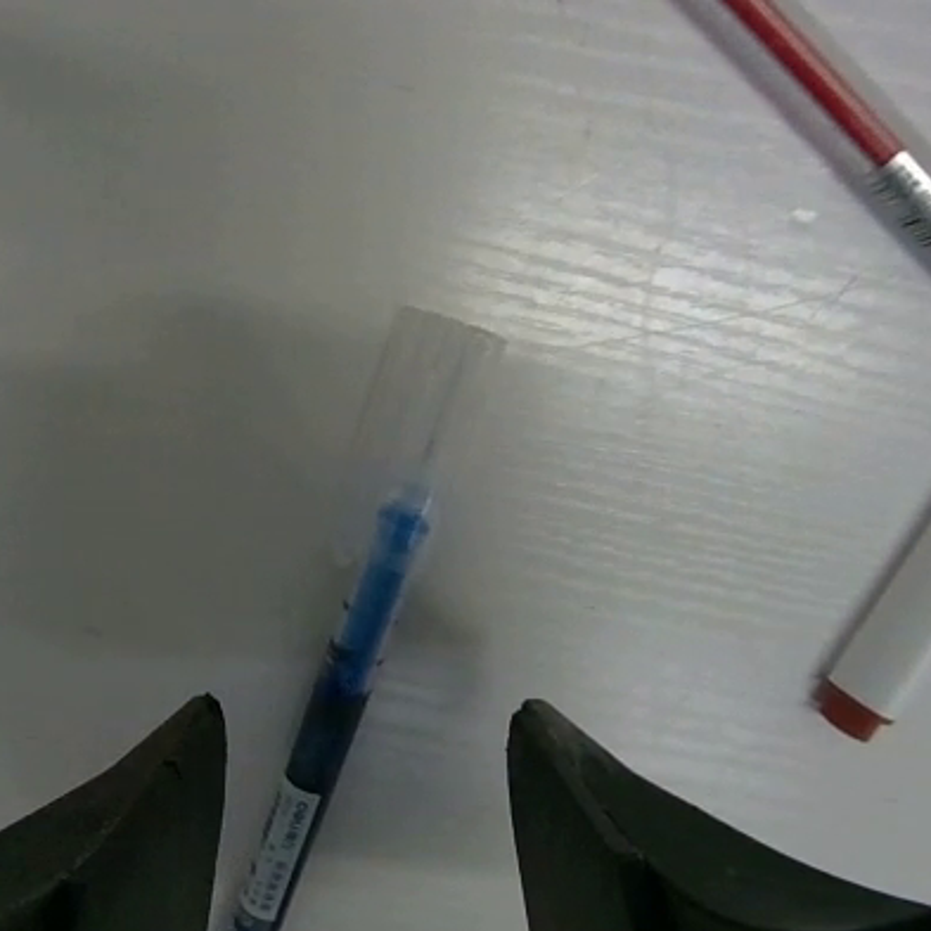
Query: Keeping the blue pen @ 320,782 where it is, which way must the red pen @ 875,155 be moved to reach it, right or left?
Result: left
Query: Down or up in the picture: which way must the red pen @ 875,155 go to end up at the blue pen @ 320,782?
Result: down
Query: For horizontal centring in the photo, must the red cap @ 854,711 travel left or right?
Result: left
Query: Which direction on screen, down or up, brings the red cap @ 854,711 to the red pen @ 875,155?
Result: up
